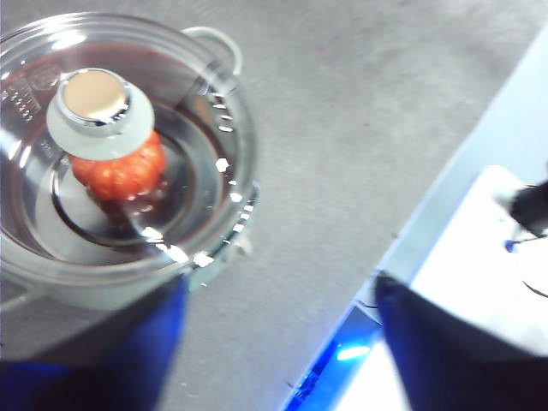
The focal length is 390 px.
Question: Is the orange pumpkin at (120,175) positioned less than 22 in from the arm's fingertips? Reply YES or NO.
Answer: YES.

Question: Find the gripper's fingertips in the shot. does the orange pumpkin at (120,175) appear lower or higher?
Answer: Higher.

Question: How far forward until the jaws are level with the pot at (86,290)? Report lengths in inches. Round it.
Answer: 5 in.

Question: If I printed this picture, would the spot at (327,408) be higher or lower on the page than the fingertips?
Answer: Lower.

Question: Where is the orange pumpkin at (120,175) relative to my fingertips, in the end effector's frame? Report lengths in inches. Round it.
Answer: 6 in to the left, 1 in down and 9 in forward.

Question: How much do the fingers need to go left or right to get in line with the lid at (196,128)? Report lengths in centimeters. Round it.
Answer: 9 cm to the left.

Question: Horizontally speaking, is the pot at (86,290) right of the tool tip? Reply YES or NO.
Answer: NO.

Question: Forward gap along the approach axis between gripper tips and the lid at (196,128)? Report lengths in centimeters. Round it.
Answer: 32 cm.

